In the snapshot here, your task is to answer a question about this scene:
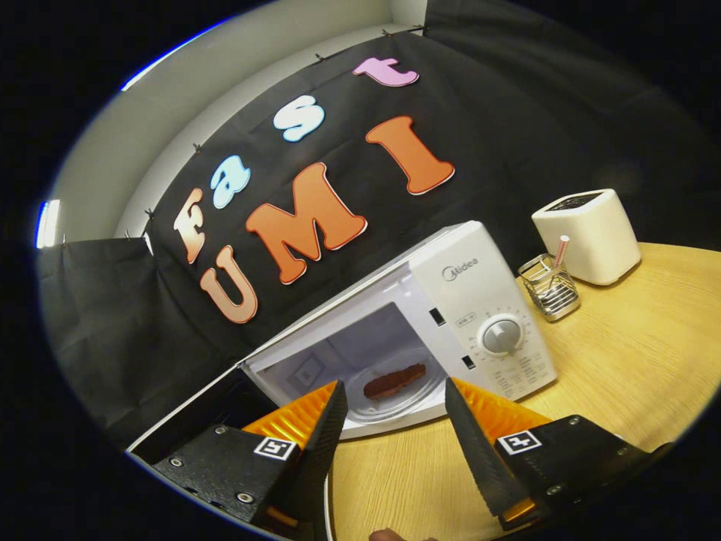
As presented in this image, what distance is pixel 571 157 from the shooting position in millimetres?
451

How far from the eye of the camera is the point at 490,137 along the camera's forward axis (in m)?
0.537

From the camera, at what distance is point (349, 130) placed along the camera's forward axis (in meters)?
0.641

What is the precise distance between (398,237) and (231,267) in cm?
63.3

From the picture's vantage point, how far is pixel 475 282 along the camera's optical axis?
0.636 ft

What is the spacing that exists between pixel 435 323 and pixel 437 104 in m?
0.759

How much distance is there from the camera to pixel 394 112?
23.57 inches

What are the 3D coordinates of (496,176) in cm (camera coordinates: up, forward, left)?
(31.4, 55.9, -38.0)

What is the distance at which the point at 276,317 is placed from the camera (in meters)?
0.821

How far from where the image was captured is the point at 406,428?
292 millimetres

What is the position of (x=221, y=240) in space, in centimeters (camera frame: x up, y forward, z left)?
(13.6, 82.5, 54.9)

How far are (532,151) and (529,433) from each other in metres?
0.800

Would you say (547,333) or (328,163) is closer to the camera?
(547,333)

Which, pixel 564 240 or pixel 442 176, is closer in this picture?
pixel 564 240

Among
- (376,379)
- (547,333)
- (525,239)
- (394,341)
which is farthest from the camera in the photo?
(525,239)

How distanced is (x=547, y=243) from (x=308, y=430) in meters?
0.539

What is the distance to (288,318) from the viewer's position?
0.810 m

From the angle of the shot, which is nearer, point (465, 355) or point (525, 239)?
point (465, 355)

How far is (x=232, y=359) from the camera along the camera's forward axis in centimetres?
93.2

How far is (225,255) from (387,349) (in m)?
0.724

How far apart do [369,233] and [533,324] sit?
0.549m

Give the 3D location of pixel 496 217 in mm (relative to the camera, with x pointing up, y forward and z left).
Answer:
(174, 584, -378)

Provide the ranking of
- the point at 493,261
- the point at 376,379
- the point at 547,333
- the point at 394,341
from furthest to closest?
the point at 394,341
the point at 376,379
the point at 547,333
the point at 493,261
